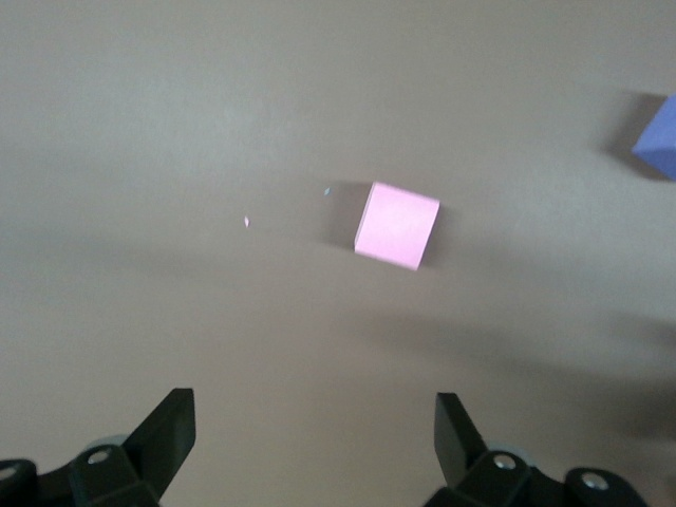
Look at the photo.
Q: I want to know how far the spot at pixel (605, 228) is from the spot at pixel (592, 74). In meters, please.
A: Approx. 0.152 m.
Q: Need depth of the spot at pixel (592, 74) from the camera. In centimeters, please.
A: Approx. 39.1 cm.
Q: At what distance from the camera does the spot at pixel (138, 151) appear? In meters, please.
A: Approx. 0.416 m.
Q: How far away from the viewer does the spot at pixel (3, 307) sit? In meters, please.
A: Approx. 0.450 m.
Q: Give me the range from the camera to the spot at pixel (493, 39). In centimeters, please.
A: Approx. 38.8 cm.
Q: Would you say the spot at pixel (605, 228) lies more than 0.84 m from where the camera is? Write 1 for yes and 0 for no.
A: 0
